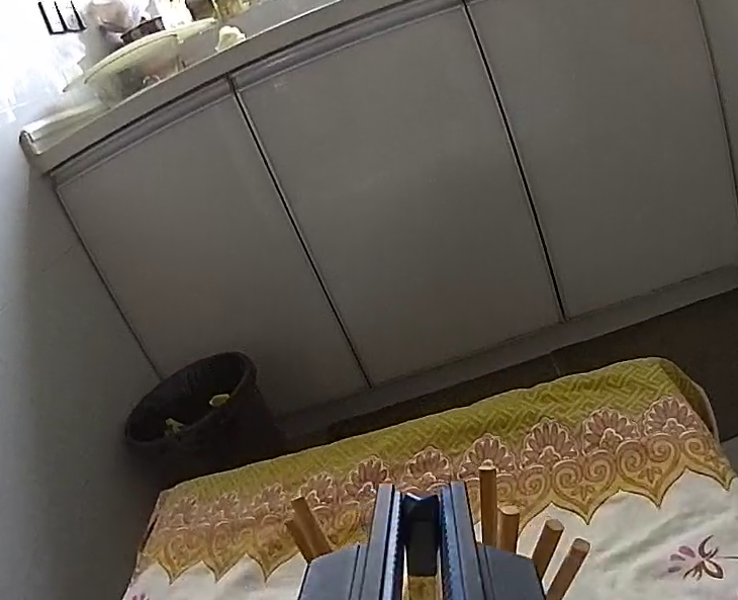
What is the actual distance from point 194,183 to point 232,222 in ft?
0.32

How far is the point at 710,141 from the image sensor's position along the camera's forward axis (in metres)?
1.00

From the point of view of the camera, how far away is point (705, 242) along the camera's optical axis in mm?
1088

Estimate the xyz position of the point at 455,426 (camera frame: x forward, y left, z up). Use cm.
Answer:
(63.6, -8.9, -13.1)

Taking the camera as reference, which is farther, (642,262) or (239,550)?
(642,262)

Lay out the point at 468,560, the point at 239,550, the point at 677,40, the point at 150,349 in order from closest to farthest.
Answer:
1. the point at 468,560
2. the point at 239,550
3. the point at 677,40
4. the point at 150,349

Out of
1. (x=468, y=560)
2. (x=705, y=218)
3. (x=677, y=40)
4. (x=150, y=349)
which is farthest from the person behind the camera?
(x=150, y=349)

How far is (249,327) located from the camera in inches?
46.48

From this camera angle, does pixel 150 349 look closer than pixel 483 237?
No

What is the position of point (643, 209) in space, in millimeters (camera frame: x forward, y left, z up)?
(1065, -501, 174)

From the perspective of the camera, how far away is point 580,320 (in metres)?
1.17

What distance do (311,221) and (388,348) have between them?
0.29m

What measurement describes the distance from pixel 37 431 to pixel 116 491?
0.19m

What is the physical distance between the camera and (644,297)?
1150 mm

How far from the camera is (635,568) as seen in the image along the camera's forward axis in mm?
406

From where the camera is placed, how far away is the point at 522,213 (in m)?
1.08

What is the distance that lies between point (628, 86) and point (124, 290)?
99.8cm

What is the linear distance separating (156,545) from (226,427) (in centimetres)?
31.2

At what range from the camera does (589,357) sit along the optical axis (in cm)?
116.7

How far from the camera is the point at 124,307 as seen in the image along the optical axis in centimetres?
116.9

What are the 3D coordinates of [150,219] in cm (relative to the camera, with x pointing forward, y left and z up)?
(109.2, 40.2, 15.2)

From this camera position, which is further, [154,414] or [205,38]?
[205,38]

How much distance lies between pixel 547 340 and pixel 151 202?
0.80 meters
